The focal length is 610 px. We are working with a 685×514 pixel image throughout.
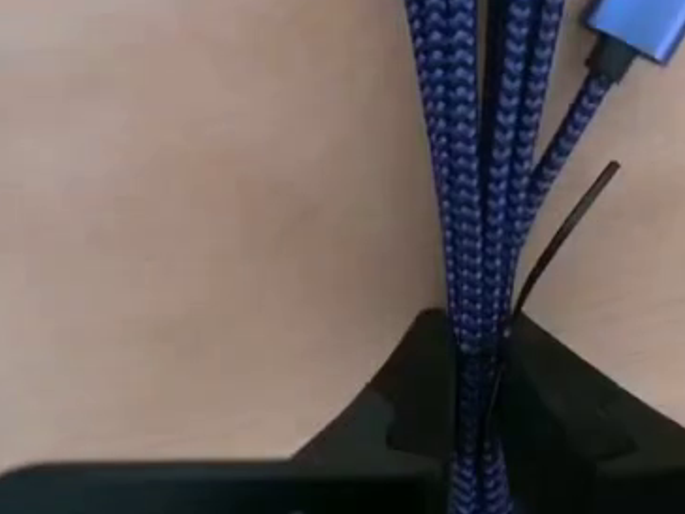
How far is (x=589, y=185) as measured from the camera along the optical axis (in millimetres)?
103

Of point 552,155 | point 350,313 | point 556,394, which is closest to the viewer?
point 556,394

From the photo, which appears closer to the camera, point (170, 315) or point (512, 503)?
point (512, 503)

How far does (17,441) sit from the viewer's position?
0.132m

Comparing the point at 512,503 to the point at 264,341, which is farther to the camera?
the point at 264,341

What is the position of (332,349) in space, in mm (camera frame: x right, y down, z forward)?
(-2, 18, 119)

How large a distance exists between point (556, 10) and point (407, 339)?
5.3 centimetres

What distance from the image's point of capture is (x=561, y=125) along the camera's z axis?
93 mm

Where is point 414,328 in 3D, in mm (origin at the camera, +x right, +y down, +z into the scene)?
(12, 11, 98)

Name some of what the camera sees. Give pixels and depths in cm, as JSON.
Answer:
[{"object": "pale wooden bench", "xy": [95, 176], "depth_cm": 11.1}]

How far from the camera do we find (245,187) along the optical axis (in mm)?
109

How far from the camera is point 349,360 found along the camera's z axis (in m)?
0.119

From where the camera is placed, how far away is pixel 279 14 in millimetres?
98

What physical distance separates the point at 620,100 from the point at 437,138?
35 millimetres

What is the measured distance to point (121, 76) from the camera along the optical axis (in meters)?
0.104

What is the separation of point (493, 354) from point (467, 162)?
30 millimetres

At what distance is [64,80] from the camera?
0.105 m

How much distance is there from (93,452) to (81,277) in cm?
3.9
